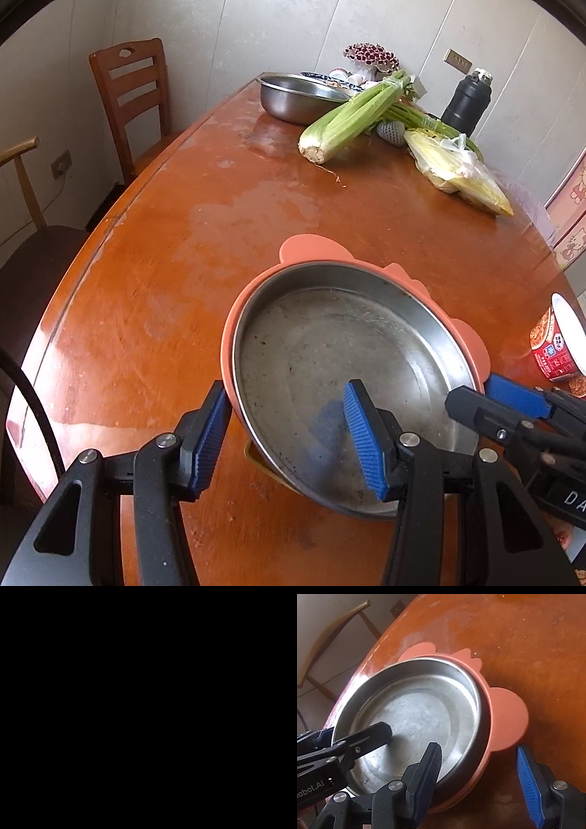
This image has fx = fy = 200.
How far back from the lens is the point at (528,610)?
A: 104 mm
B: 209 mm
B
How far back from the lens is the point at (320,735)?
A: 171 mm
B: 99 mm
A
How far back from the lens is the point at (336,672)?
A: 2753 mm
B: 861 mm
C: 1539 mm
B
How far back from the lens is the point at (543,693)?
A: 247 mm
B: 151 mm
B
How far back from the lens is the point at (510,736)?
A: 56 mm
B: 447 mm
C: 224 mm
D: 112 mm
D
